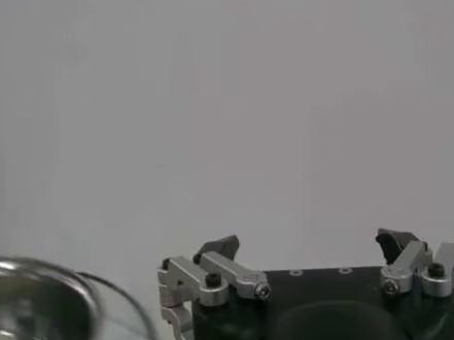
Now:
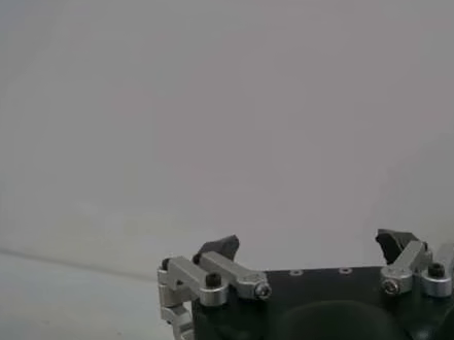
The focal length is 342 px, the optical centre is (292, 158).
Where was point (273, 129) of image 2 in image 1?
[452, 226]
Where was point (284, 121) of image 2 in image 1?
out of view
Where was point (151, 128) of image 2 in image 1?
[292, 219]
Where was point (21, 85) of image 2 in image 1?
[165, 170]
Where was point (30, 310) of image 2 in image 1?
out of view
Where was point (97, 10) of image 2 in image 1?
[232, 87]
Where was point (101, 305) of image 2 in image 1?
out of view
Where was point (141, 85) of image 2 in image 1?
[279, 168]
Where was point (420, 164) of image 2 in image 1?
out of view
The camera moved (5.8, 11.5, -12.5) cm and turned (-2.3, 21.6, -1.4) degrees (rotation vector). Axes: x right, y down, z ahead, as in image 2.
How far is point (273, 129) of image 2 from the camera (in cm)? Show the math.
In image 1: (452, 226)
Lens distortion: small
Without the rotation = (452, 226) rotated by (2.3, -21.6, 1.4) degrees = (311, 208)
Parallax in y = 208 - 129 = 79 px
Pixels from centre = 208 - 158 = 50 px
Depth = (focal length × move down - pixels from centre × move ahead) / parallax = (342 × 11.5 - 50 × (-12.5)) / 79 = (3933 - (-625)) / 79 = 4558 / 79 = 57.7 cm
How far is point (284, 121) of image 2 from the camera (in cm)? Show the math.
In image 1: out of view, so can't triangulate
Depth by eye ≈ 57.1 cm
